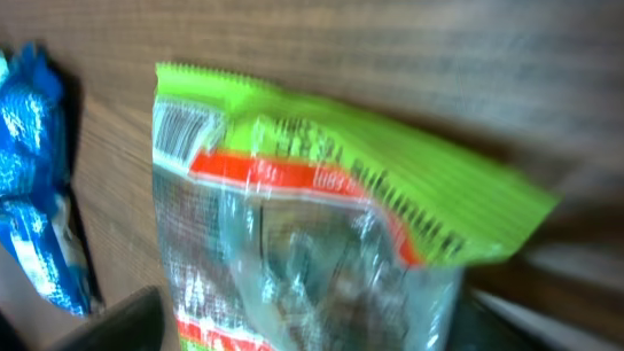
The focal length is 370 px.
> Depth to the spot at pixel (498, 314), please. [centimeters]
7.6 centimeters.
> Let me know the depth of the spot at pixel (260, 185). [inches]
4.4 inches.
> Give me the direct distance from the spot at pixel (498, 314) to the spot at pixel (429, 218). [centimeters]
2.3 centimeters.
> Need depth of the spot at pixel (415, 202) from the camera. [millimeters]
84 millimeters.
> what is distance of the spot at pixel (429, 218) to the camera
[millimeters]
83 millimeters.
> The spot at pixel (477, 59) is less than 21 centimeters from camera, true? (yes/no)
Yes.
